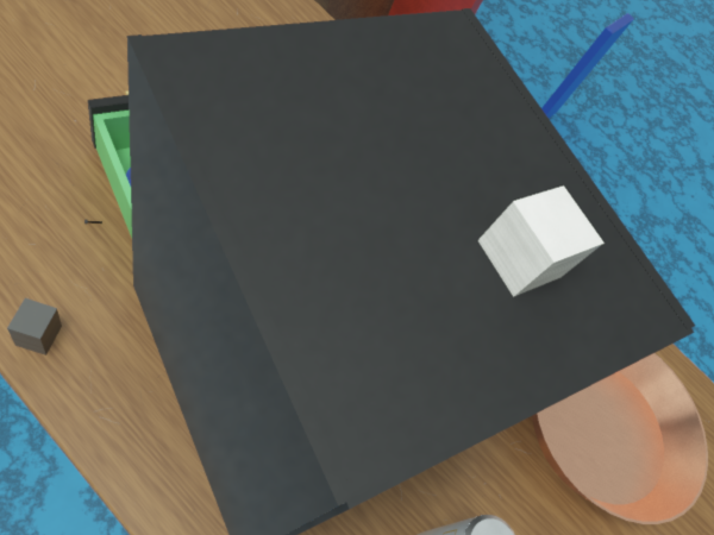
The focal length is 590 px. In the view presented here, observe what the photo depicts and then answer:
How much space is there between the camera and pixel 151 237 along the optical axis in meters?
0.483

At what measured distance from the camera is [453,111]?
0.437m

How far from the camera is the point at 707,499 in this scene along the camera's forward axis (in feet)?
2.440

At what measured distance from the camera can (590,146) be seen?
2.542 m

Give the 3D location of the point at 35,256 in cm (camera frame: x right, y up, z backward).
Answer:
(-34.6, 1.2, -63.1)

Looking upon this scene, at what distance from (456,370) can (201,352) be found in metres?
0.203

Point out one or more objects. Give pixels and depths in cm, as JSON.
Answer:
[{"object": "block", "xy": [35, 326], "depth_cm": 55.3}, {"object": "cube", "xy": [539, 240], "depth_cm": 33.8}, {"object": "pan", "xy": [630, 444], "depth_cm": 74.4}]

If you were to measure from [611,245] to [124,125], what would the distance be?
54.2 centimetres

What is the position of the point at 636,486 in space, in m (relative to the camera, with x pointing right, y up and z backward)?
(0.340, -0.268, -0.716)

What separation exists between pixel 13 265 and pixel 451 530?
516 millimetres

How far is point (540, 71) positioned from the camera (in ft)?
8.851

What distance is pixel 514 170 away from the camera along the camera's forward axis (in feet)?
1.397

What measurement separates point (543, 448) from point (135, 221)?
0.517m

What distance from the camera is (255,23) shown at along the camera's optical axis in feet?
3.023

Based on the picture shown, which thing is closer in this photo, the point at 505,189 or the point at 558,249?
the point at 558,249

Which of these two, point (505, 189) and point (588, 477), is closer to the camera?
point (505, 189)

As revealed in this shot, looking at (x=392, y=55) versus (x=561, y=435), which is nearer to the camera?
(x=392, y=55)

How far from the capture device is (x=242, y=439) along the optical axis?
40.1 cm
